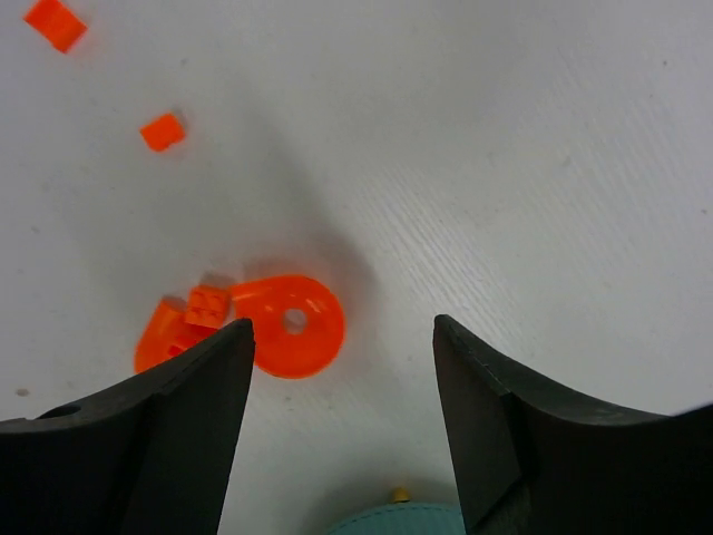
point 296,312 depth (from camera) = 208 millimeters
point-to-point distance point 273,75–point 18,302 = 160 millimeters
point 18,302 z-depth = 205 millimeters
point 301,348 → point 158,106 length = 128 millimeters
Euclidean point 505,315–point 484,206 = 55 millimeters
